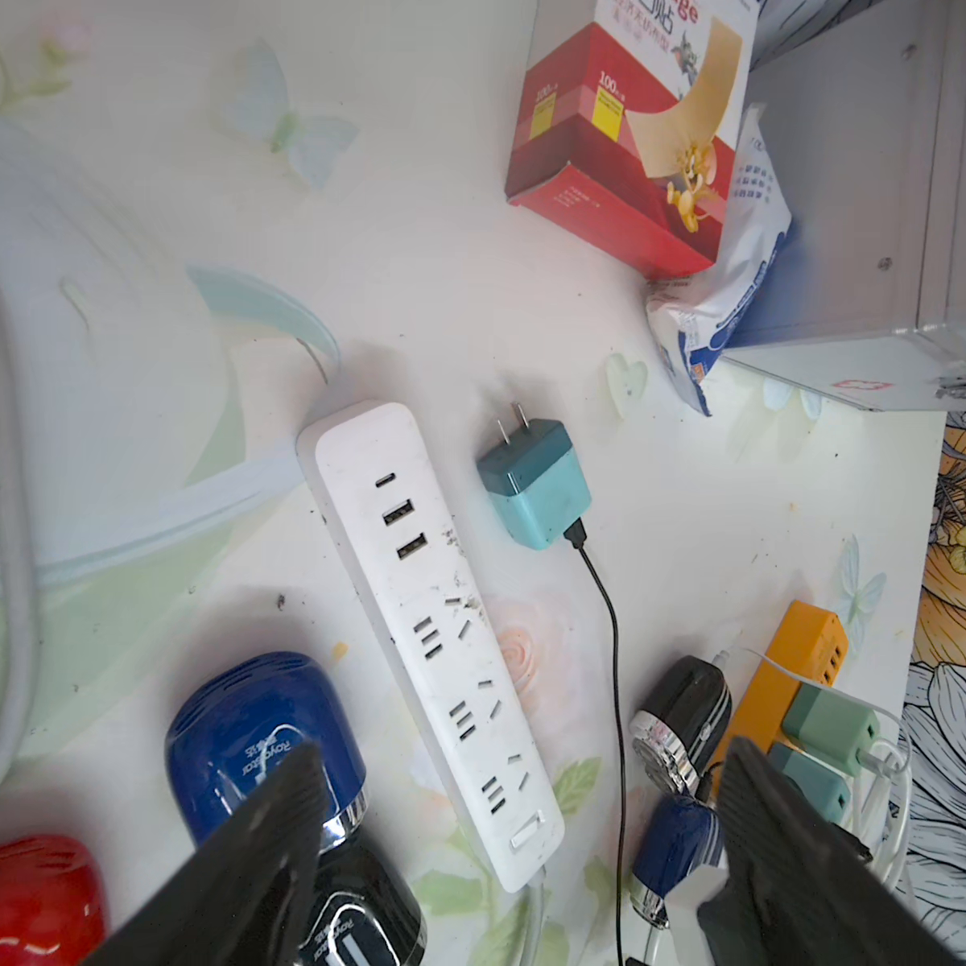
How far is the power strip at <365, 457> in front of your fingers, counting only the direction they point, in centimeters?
11.6cm
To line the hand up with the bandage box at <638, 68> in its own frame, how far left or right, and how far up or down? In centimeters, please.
Right: 4.8cm, up: 12.7cm
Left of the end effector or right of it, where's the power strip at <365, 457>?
Left
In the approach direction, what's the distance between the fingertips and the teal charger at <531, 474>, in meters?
0.151m
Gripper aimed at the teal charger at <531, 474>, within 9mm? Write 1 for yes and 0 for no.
0
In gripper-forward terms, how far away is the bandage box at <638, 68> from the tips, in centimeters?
22.1cm
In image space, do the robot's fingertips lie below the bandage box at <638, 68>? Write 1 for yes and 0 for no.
1
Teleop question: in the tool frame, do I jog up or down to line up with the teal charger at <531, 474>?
Down
